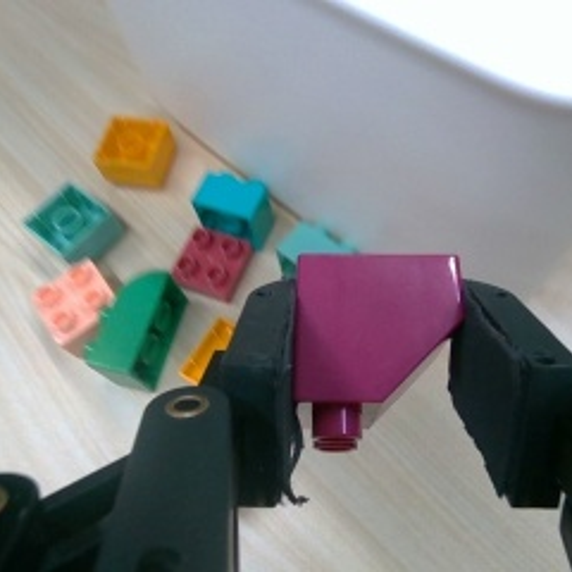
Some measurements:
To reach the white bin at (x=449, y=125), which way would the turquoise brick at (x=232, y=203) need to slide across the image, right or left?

right

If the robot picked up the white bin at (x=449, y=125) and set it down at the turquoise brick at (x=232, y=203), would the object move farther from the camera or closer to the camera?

farther

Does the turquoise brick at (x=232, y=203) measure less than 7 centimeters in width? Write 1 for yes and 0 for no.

1

